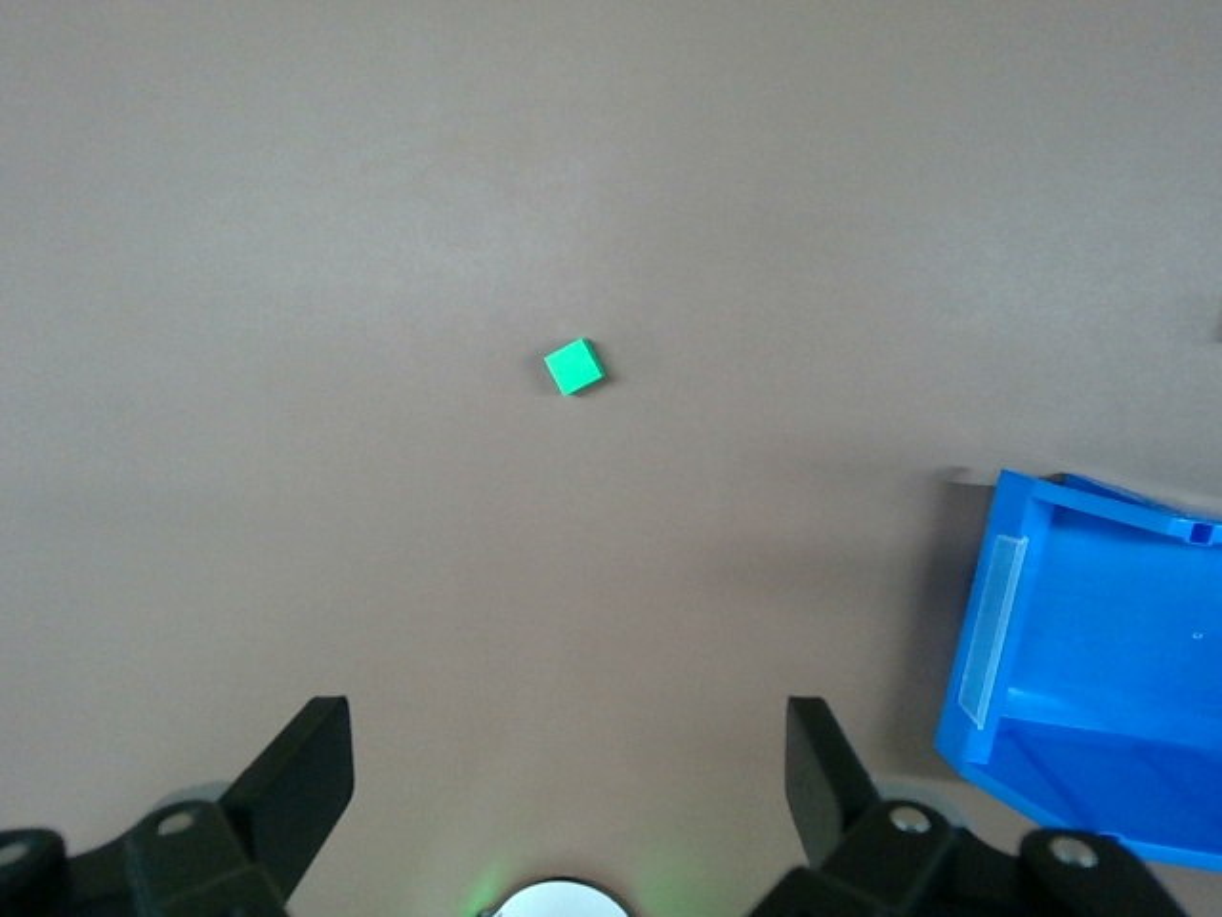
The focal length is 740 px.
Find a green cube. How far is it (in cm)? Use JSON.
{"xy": [575, 367], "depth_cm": 59.1}
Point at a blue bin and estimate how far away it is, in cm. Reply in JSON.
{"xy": [1083, 696], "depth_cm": 64.0}
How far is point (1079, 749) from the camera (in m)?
0.625
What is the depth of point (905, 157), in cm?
57.4
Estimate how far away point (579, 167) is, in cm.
59.4
